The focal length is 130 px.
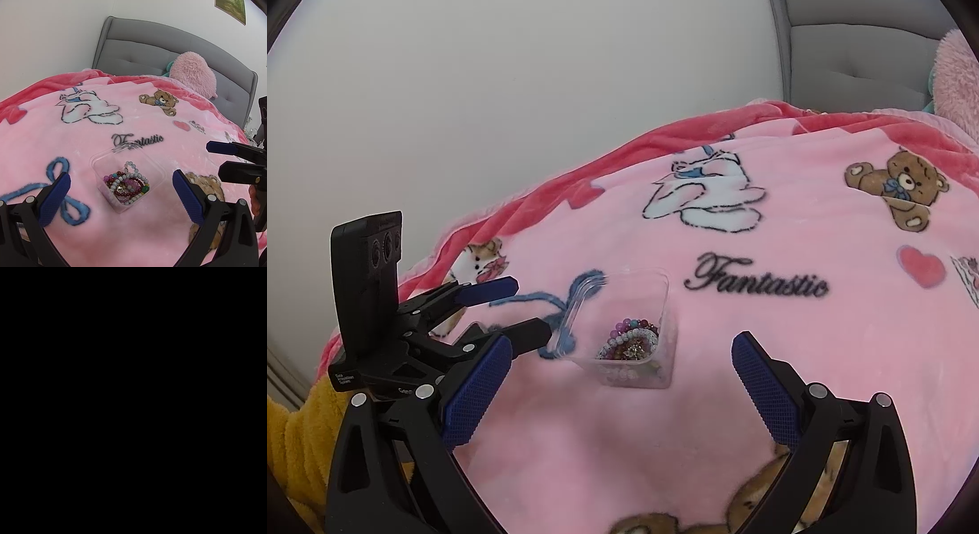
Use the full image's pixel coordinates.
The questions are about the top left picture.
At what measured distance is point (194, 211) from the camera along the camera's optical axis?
0.07m

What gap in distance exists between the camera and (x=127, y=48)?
88.0cm

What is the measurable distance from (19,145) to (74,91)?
0.32 meters

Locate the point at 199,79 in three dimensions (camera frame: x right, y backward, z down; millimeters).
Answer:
(470, -742, -381)

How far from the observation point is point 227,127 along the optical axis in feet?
2.09

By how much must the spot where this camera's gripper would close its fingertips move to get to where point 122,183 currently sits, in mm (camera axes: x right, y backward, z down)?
(-7, -83, 50)

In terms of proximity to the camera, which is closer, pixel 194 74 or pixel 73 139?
pixel 73 139

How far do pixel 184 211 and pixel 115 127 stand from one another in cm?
26.9

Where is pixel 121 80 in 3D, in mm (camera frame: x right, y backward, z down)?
(-62, -682, -305)

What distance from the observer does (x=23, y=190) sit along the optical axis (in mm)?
133

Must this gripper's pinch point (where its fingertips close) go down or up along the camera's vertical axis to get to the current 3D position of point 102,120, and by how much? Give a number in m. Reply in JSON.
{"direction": "up", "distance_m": 0.076}

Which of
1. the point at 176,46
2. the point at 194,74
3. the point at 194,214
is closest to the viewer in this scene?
the point at 194,214

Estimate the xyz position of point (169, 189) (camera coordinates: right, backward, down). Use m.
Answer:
(0.078, -0.243, 0.118)

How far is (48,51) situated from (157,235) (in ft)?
2.87

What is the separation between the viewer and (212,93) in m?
0.79

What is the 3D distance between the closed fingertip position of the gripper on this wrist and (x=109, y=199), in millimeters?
99

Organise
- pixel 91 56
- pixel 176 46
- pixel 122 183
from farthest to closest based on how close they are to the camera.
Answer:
pixel 91 56 > pixel 176 46 > pixel 122 183

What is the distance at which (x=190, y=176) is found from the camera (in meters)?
0.29

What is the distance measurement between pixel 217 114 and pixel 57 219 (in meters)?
0.89

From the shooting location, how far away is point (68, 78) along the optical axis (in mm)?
514

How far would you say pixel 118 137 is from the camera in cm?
31.4

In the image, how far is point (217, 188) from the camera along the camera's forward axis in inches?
10.52

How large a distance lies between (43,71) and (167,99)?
0.71 metres

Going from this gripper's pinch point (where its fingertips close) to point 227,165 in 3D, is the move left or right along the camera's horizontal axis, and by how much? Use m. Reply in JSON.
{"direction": "right", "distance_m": 0.092}

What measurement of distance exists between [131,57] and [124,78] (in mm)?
362

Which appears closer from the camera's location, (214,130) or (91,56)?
(214,130)
